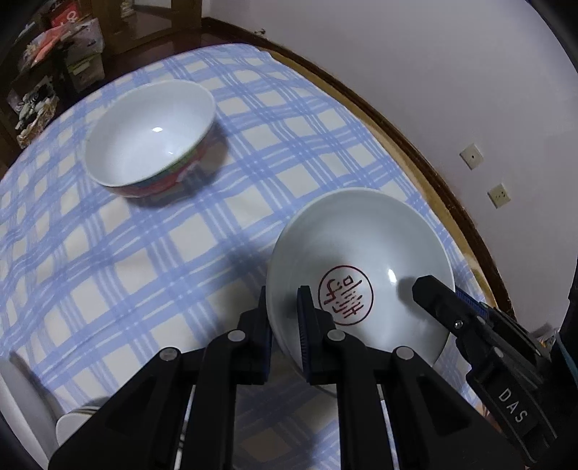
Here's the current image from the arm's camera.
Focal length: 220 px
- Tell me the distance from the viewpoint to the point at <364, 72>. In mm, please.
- It's 749mm away.
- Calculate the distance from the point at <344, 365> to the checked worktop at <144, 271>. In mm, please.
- It's about 140mm.
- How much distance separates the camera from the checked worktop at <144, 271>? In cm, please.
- It's about 13.4cm away.
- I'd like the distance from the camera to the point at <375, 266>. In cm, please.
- Roughly 14.3cm.
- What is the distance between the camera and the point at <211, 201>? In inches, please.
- That's 6.5in.
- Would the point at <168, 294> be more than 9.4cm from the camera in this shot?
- yes
